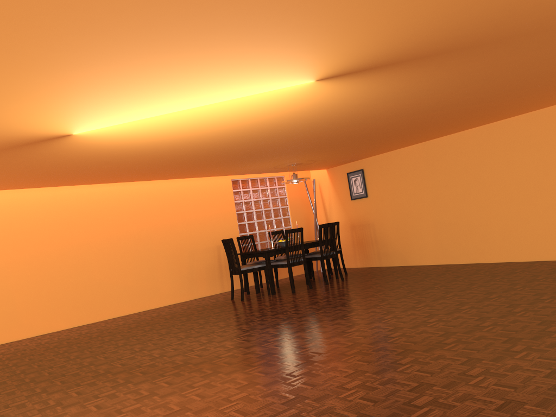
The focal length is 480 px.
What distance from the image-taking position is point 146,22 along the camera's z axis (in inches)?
75.1

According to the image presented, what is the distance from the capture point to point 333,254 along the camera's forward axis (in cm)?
655

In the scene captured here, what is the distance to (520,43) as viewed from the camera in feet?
9.56

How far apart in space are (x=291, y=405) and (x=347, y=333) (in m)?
1.32

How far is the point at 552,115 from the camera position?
210 inches

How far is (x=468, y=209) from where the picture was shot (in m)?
6.25

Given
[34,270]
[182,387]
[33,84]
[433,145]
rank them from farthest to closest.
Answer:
[433,145] > [34,270] > [182,387] > [33,84]

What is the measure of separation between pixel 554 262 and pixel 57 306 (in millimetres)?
5826

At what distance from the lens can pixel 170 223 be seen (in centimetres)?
693

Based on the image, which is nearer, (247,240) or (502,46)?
(502,46)

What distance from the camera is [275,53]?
2454 millimetres

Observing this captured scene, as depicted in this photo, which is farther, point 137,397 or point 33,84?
point 137,397

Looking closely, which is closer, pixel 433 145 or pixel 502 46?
pixel 502 46

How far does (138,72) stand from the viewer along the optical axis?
7.97ft

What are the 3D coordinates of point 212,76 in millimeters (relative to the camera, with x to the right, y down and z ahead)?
(-365, -728, 2663)

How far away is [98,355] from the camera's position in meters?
4.08

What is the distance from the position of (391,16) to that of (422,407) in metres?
1.73

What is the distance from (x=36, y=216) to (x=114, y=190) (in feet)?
3.36

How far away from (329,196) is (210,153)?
144 inches

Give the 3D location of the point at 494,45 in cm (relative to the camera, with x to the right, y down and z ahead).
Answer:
(129, -97, 287)

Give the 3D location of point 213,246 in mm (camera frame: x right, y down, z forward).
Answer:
(-983, 572, 7295)

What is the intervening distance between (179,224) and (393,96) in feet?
13.6

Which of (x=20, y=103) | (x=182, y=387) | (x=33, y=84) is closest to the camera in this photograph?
(x=33, y=84)
